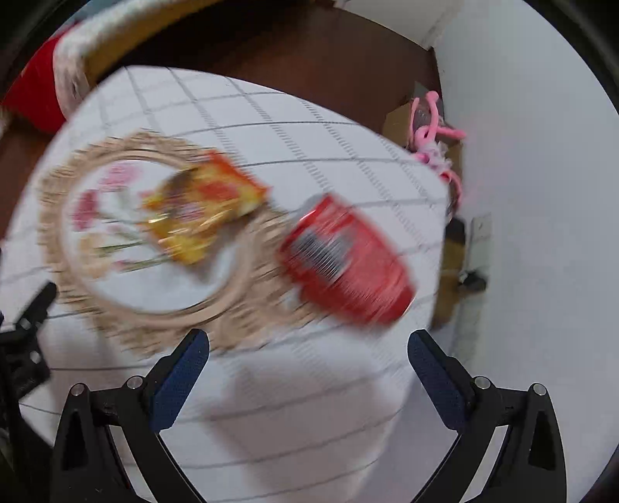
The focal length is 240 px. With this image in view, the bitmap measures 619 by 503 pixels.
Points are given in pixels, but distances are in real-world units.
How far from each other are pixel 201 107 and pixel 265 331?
267 millimetres

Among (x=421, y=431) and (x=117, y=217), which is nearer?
(x=117, y=217)

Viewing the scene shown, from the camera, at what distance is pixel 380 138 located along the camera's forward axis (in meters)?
0.272

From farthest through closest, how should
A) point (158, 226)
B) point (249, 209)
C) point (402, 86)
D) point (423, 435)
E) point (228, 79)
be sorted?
1. point (402, 86)
2. point (423, 435)
3. point (228, 79)
4. point (249, 209)
5. point (158, 226)

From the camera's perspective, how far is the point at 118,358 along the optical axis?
0.161 metres

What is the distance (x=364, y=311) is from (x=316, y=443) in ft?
0.495

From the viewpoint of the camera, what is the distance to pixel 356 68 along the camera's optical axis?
0.925m

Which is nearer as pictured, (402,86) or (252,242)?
(252,242)

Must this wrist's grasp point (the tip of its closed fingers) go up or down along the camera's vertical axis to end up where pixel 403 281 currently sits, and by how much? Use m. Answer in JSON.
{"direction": "up", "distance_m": 0.021}

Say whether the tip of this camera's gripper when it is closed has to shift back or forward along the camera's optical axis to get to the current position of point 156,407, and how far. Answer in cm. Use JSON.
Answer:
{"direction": "back", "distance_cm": 7.5}

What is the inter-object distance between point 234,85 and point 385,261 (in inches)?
11.40

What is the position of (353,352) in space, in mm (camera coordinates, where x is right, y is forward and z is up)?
(44, 214, -86)

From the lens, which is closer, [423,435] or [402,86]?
[423,435]

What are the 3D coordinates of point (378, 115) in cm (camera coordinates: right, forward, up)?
(30.7, 86.5, 64.1)

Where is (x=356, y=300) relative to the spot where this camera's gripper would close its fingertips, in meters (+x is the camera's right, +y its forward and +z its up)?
(0.034, 0.038, 0.010)

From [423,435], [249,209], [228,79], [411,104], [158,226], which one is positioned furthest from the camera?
[411,104]

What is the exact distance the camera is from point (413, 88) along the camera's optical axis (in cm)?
85.8

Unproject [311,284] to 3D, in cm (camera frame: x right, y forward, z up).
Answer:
(0.3, 17.3, -1.6)

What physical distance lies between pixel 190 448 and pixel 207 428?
36 millimetres

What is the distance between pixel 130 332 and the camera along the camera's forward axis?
0.169m

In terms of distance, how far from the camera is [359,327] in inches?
8.67

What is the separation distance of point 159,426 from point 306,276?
0.446 feet

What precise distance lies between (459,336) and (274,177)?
0.548 metres

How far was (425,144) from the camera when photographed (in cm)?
64.6

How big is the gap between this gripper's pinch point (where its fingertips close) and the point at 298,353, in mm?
87

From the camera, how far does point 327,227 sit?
0.168m

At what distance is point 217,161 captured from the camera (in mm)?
212
